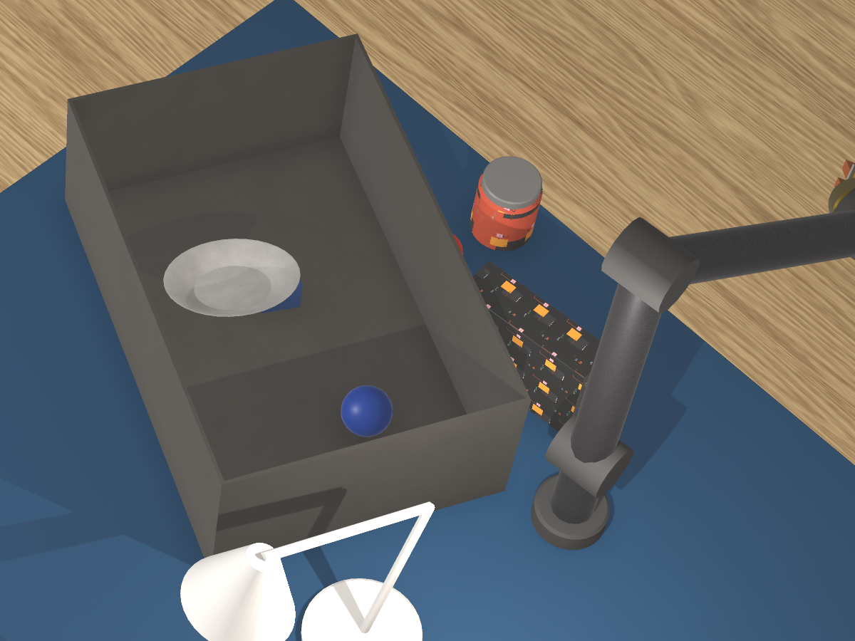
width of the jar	0.3 ft
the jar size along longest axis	0.4 ft
